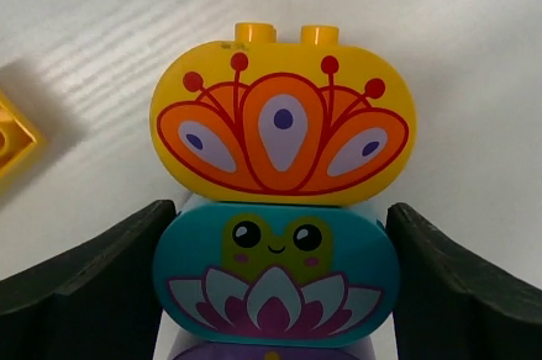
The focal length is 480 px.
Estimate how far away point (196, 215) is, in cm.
11.5
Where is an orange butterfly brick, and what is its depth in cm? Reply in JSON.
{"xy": [262, 120], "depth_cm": 11.0}
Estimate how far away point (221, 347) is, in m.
0.121
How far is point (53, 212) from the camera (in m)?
0.159
